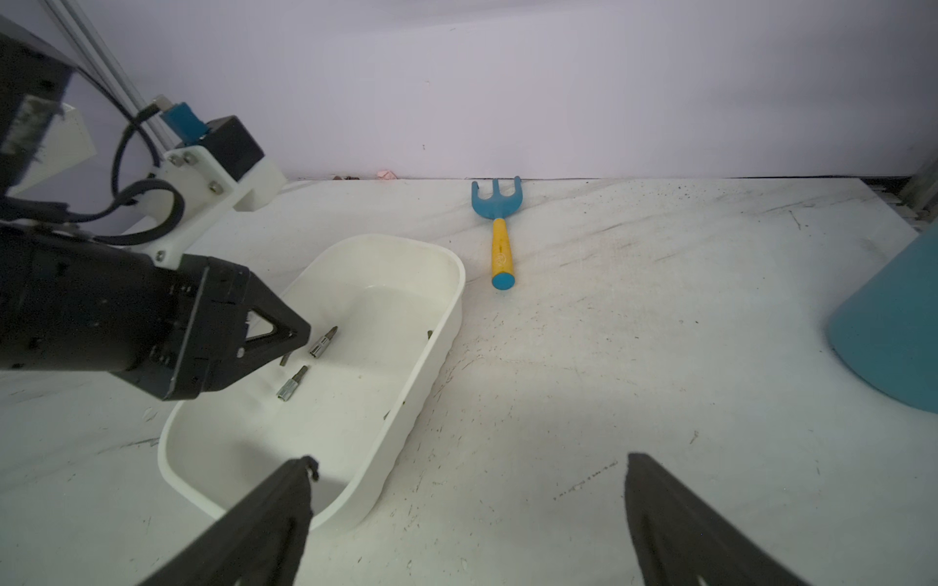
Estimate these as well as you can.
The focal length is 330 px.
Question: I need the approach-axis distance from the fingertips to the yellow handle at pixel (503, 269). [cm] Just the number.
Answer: 26.5

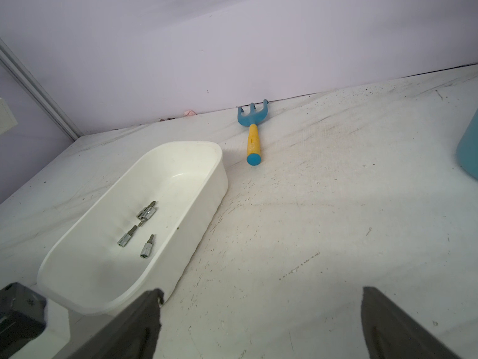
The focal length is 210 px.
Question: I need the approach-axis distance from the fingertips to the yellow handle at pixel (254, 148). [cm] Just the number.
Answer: 29.4

